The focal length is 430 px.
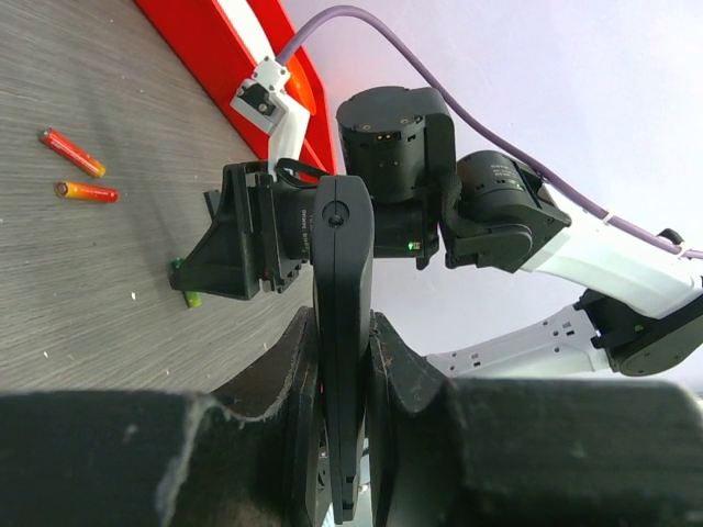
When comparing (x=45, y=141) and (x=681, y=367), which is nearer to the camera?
(x=45, y=141)

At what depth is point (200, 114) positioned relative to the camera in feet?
1.606

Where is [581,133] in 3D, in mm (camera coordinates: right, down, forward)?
(399, -231, 745)

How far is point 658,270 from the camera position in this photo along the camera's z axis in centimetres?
35.5

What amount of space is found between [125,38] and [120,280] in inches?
9.58

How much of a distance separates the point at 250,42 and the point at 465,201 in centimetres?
47.0

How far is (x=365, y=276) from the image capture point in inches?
3.70

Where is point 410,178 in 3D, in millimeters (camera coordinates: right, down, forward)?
(36, -55, 273)

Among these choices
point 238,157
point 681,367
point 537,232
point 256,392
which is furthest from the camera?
point 681,367

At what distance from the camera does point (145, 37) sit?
42.8cm

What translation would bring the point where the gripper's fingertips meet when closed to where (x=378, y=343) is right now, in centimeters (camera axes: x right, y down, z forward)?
(1.0, 0.1, -4.3)

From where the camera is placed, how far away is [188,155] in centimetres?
44.1

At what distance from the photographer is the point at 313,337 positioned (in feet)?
0.365

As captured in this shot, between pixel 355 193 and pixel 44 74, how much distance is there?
31.3 cm

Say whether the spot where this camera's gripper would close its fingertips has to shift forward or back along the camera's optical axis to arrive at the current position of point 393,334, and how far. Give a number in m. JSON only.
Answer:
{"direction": "back", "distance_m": 0.035}

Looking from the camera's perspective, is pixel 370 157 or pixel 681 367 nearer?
pixel 370 157

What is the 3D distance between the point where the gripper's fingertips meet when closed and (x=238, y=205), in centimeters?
18.4

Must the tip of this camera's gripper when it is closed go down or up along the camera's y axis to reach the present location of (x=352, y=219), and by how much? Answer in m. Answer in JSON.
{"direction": "up", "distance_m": 0.028}

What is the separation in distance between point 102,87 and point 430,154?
27.4 centimetres

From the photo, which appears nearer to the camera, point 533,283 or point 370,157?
point 370,157

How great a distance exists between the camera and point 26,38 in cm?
28.9

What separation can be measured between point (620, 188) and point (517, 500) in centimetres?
86.3

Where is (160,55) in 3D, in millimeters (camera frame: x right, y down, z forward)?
(-200, -220, 445)

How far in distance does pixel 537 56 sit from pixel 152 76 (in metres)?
0.634

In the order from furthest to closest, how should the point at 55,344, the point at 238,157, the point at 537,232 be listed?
the point at 238,157 → the point at 537,232 → the point at 55,344

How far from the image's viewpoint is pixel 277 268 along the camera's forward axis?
31.5cm

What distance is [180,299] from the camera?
1.181ft
